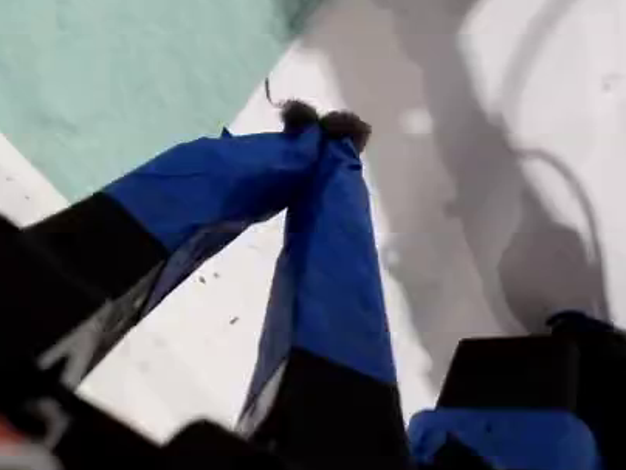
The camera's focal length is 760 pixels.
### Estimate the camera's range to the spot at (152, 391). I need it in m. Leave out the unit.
0.412

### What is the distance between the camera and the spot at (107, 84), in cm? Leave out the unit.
34.6

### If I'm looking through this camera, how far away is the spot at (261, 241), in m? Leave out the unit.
0.357

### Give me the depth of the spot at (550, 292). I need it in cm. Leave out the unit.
31.0

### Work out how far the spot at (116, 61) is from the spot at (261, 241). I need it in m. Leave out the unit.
0.106

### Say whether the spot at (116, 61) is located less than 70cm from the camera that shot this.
Yep

